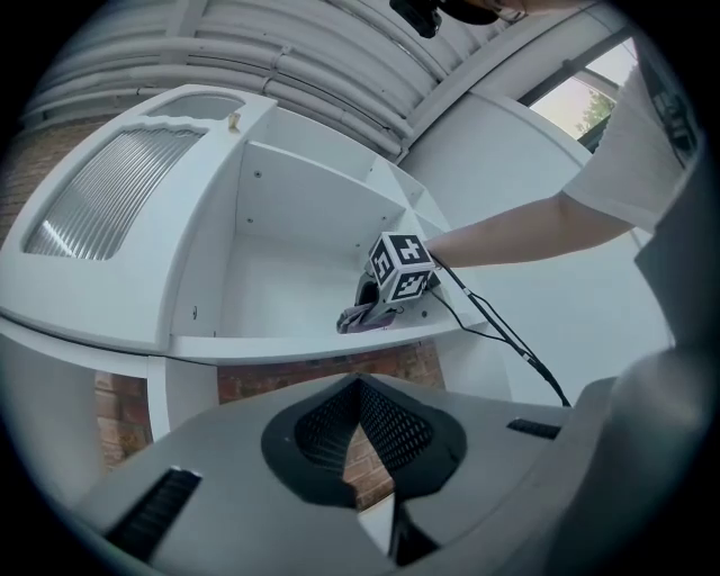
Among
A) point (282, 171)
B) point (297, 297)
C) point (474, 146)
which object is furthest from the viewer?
point (474, 146)

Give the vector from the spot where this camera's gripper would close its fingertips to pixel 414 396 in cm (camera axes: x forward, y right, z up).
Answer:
(-3.5, 1.9, -0.1)

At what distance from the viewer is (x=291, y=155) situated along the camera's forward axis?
247mm

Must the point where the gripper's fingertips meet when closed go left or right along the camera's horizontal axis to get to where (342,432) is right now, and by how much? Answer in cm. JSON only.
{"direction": "left", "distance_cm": 1.9}

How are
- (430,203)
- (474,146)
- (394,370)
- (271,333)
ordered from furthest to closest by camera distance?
(474,146) > (430,203) > (394,370) > (271,333)

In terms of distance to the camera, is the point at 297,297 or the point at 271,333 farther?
the point at 297,297

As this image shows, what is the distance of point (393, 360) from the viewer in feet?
1.94

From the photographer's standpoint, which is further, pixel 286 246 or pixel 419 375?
pixel 419 375

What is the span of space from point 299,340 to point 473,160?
1308 mm

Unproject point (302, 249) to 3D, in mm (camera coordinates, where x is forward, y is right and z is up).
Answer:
(469, -168, 112)

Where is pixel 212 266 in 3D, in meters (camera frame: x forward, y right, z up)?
(0.203, -0.218, 0.032)

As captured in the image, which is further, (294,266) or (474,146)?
(474,146)

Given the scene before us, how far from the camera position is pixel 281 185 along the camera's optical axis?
293mm

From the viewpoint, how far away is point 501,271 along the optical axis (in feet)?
2.28

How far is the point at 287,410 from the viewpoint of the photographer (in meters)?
0.06

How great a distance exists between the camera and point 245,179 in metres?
0.26

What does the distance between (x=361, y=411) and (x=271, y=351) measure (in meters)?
0.08

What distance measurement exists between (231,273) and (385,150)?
4.222 feet

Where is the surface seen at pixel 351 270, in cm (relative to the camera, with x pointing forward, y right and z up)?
(54.9, -2.8, 5.6)

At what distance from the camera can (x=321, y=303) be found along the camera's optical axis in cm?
44.0

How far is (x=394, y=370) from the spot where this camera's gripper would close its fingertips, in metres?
0.54

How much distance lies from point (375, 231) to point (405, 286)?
30.2cm

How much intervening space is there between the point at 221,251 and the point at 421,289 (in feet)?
1.14

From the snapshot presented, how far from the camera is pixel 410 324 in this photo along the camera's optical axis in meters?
0.39

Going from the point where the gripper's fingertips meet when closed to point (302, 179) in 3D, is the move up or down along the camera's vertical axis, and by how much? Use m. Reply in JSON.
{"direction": "up", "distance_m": 0.269}

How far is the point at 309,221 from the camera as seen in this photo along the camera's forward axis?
0.40 meters

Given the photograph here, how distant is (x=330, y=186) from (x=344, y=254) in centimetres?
25.6
